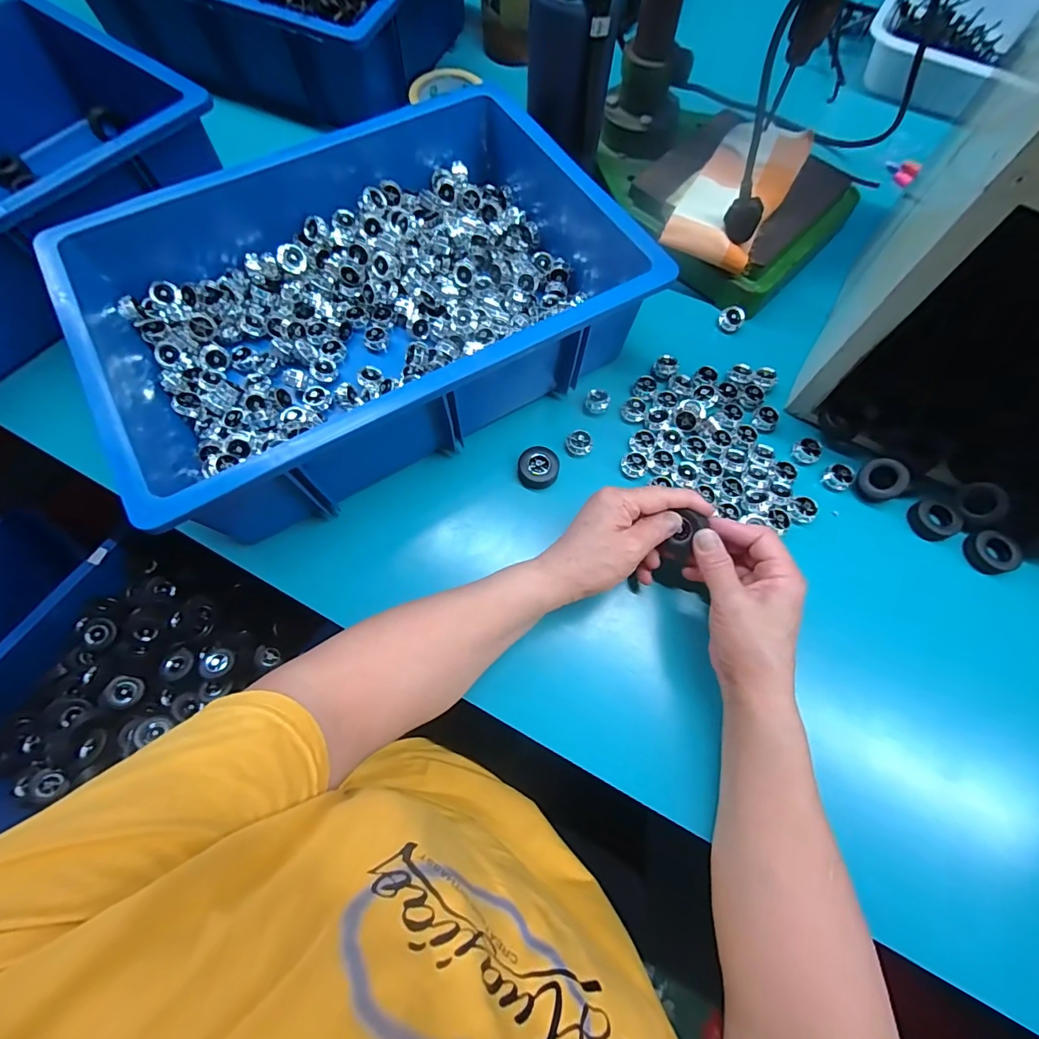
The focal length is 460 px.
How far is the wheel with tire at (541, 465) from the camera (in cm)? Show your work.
Edges: (538, 445), (538, 490)
Physical size ≈ 4.1 cm
Size in pixels = 490 - 445 = 45 px
Depth = focal length * physical size / size in pixels = 460 * 4.1 / 45 = 41.9 cm
